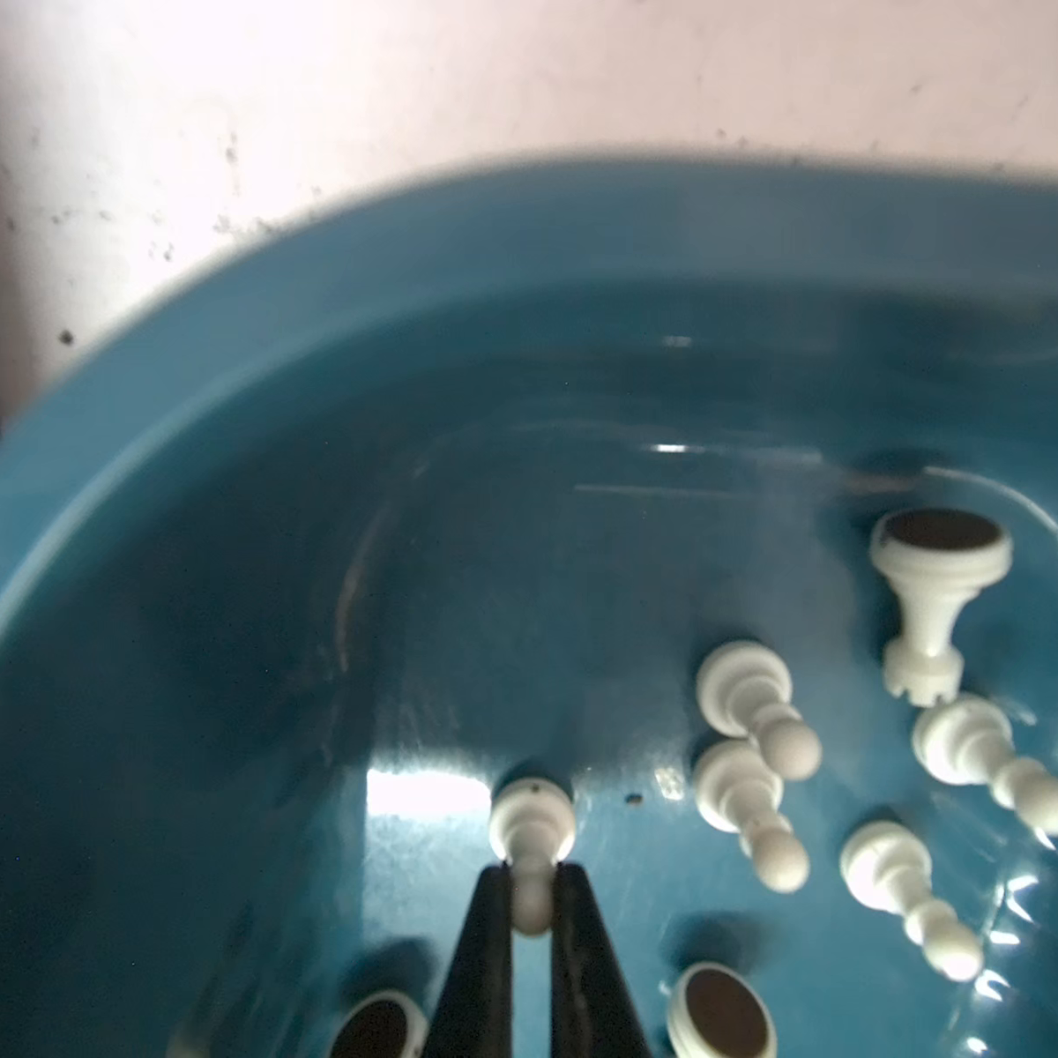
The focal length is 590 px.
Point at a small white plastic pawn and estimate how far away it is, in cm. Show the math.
Pixel: (745, 685)
Endpoints: (724, 644), (784, 778)
Span in the image = sqrt((784 - 724)**2 + (778 - 644)**2) = 147 px
Real span ~ 2.2 cm
Depth = focal length * real span / span in the image = 590 * 2.2 / 147 = 8.8 cm
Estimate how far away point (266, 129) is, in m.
0.08
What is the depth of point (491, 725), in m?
0.11
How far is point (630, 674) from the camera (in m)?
0.10
